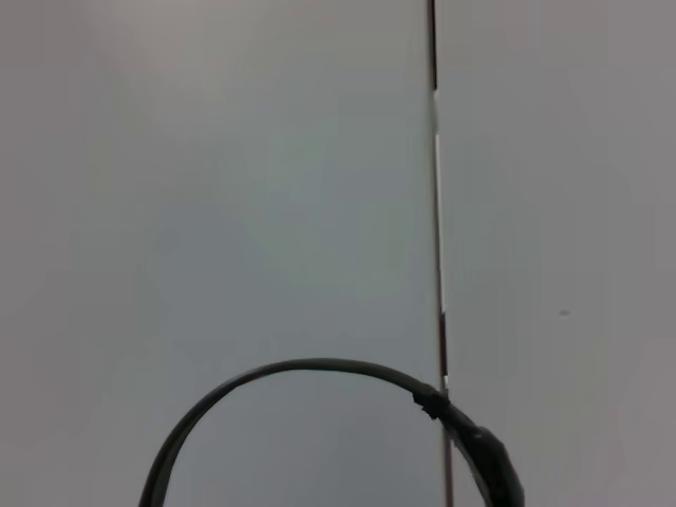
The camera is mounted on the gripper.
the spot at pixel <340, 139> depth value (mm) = 453
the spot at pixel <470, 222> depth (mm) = 423
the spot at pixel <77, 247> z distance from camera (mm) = 507
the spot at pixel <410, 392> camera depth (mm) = 426
